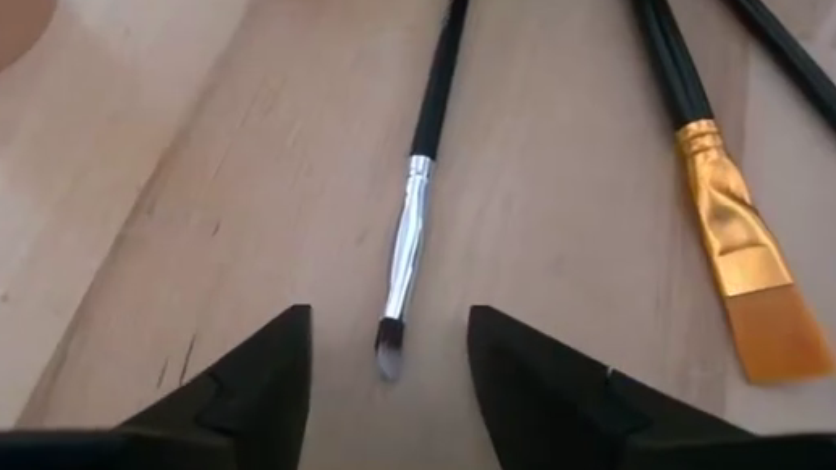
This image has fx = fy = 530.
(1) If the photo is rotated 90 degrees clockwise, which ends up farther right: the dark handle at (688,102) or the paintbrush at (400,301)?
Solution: the dark handle
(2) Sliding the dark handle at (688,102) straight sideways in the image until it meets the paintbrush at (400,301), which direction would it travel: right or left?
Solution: left
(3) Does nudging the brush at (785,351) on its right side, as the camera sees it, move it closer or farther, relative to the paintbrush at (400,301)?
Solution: closer
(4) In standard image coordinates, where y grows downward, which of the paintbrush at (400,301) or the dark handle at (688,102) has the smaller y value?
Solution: the dark handle
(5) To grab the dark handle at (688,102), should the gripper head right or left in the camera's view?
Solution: right
